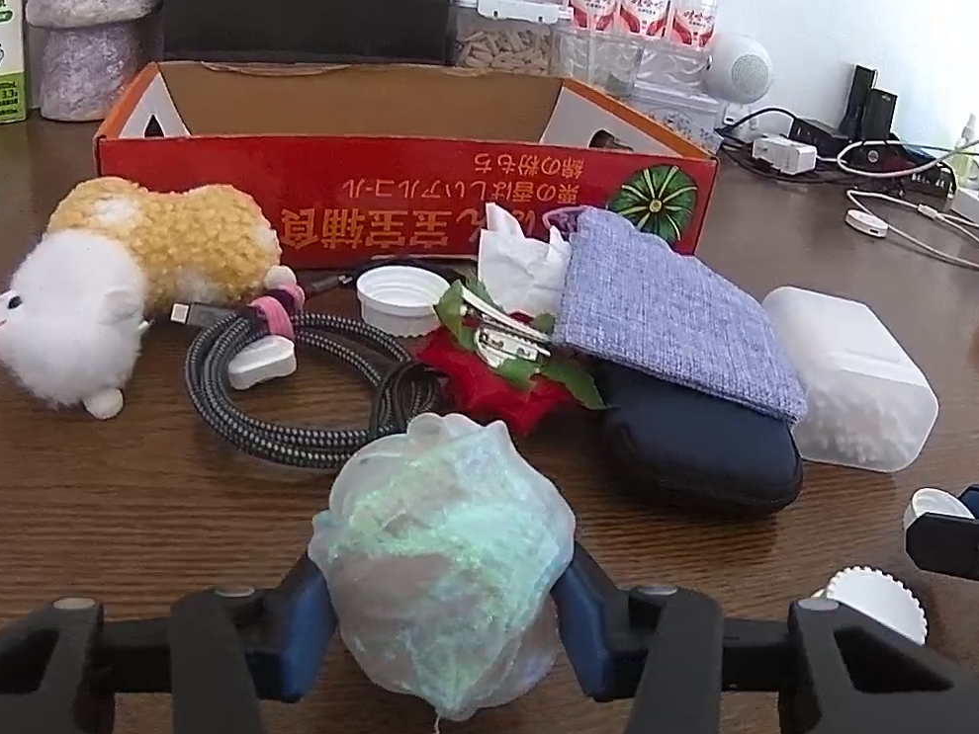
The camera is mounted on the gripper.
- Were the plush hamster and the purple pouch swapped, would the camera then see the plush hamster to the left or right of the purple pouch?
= right
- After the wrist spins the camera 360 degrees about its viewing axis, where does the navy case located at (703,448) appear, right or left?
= right
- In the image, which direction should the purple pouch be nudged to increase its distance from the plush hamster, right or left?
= right
